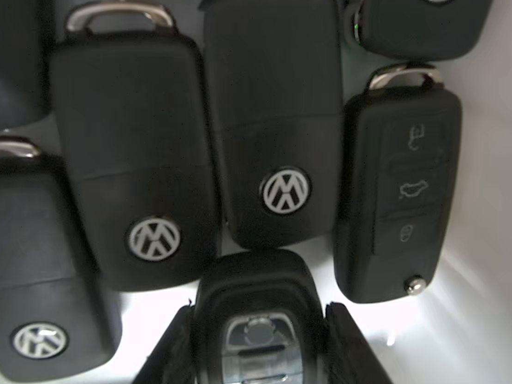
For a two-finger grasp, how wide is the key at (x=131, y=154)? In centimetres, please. ~3.1cm.
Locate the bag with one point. Not in the image.
